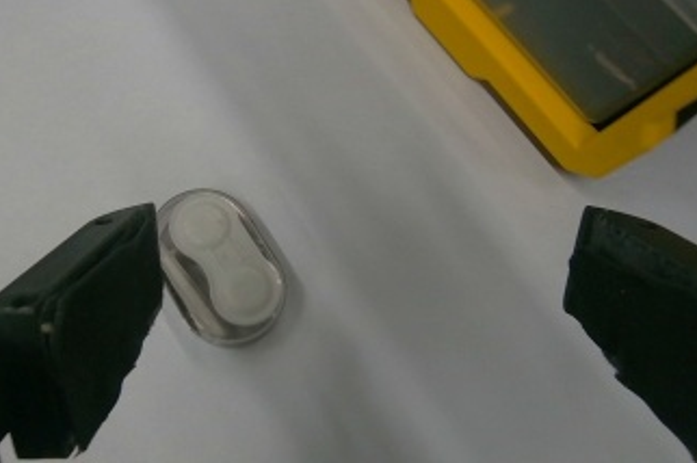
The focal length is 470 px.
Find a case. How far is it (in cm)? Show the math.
Location: (221, 267)
Opposite edges: (196, 190), (247, 342)
Size in the image = sqrt((247 - 196)**2 + (342 - 190)**2) = 160 px
True size ~ 6.2 cm
Depth = focal length * true size / size in the image = 470 * 6.2 / 160 = 18.2 cm
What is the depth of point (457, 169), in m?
0.23
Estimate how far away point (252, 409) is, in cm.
18.0
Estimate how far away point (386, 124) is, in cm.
23.3
